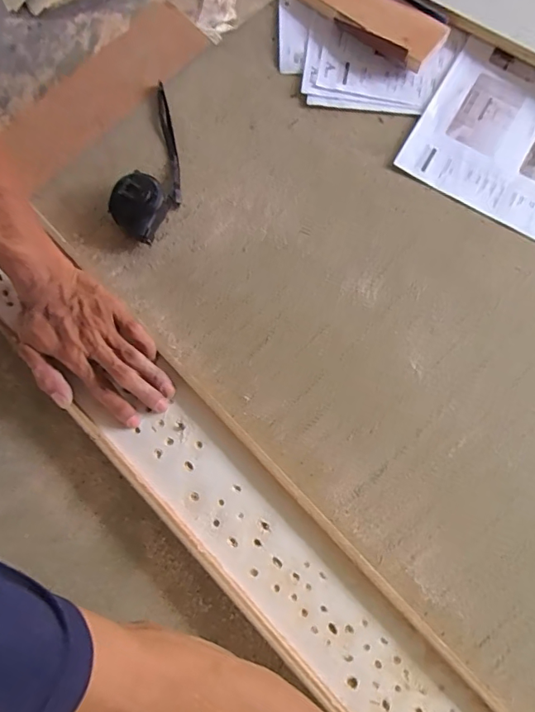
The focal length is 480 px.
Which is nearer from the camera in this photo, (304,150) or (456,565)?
(456,565)

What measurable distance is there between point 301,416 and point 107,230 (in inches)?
11.79

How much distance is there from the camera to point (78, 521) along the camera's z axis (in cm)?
48.2

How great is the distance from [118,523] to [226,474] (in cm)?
12.1

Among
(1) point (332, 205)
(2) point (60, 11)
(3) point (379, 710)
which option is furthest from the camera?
(2) point (60, 11)

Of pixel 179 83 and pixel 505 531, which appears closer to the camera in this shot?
pixel 505 531

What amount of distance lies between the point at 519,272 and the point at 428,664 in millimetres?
409

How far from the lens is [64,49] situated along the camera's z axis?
1522 millimetres

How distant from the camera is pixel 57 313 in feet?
1.52

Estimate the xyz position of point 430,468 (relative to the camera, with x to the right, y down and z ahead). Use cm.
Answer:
(16.6, 11.5, 48.8)

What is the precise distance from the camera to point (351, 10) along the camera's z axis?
22.43 inches

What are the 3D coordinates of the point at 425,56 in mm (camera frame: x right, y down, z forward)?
(184, -349, 556)

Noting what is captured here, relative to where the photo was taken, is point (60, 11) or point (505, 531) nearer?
point (505, 531)

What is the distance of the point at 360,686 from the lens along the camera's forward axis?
43.5 centimetres

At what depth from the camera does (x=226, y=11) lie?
4.896ft

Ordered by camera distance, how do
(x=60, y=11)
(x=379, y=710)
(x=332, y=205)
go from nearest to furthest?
1. (x=379, y=710)
2. (x=332, y=205)
3. (x=60, y=11)

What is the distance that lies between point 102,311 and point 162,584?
0.27m

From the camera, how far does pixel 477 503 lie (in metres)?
0.48

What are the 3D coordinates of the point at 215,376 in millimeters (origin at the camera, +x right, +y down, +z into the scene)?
(-56, 22, 512)

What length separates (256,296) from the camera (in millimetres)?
527

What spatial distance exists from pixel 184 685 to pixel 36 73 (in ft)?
5.71

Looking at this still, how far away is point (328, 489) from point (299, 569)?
0.08 metres

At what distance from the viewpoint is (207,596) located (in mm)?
467
